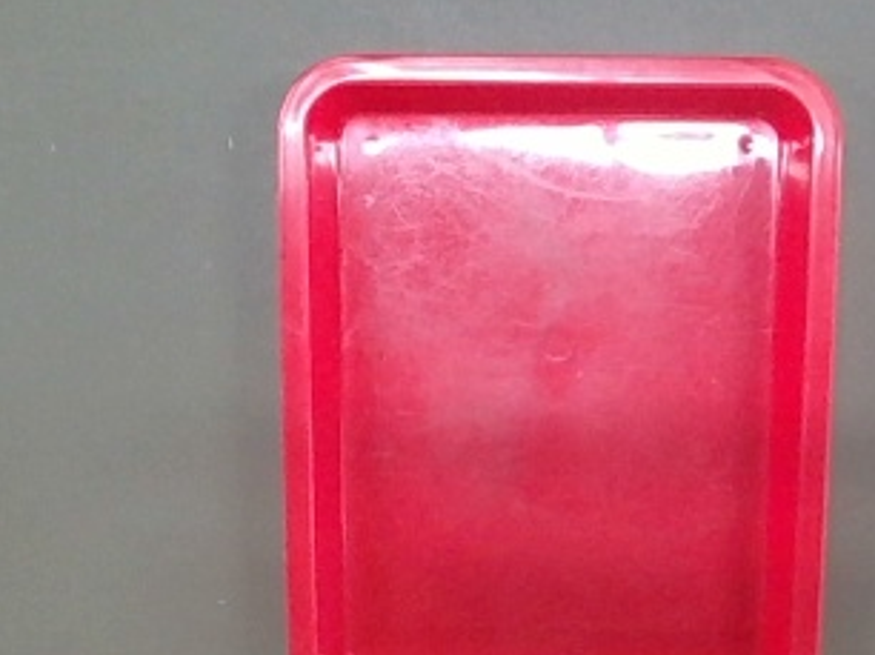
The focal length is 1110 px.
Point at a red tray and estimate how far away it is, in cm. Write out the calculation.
Position in the image: (307, 413)
Edge pixels: (285, 395), (834, 399)
Apparent size = √((834 - 285)² + (399 - 395)²) = 549 px
Physical size ≈ 26.5 cm
Depth = focal length · physical size / apparent size = 1110 · 26.5 / 549 = 53.6 cm
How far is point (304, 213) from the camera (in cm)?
52.4
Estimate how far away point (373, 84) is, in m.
0.518
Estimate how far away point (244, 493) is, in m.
0.574
